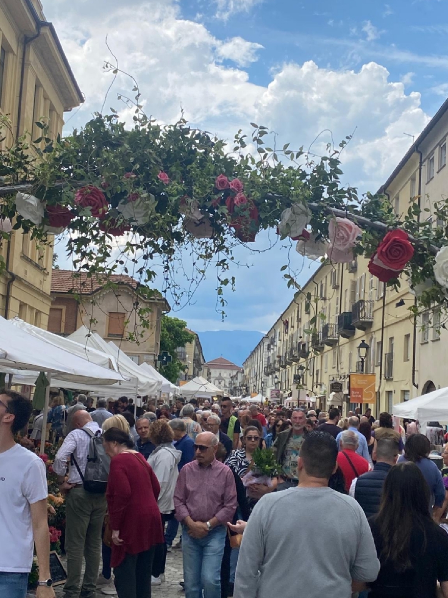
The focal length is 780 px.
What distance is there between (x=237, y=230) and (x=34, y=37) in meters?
19.5

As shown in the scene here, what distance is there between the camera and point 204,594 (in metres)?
6.91

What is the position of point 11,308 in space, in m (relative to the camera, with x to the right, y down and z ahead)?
(-6.44, 0.27, 23.49)

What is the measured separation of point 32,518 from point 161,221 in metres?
2.36

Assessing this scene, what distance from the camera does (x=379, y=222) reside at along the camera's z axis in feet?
20.2

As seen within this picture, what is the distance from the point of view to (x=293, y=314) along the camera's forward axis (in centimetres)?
7184

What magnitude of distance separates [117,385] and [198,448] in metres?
12.5

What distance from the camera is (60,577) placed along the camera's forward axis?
8.89 m

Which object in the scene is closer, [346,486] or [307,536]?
[307,536]

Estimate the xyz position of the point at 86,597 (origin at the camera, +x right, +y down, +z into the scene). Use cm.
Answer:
(-148, 320, 832)

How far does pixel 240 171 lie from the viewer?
599 cm

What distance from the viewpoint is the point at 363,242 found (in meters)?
6.25

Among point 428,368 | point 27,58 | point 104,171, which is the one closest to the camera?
point 104,171

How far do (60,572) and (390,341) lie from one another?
95.6ft

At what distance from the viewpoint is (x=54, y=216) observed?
595 centimetres

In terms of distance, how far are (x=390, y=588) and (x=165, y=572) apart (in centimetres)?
649

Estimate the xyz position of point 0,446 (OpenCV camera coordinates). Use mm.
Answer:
(-1272, 839, 4419)

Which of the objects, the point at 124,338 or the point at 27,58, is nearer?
the point at 124,338

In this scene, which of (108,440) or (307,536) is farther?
(108,440)

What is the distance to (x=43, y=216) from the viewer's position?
19.5ft

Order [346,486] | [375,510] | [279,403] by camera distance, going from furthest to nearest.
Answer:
[279,403], [346,486], [375,510]

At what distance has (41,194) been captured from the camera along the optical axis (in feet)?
19.3

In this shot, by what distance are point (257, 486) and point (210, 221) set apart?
3.44 m
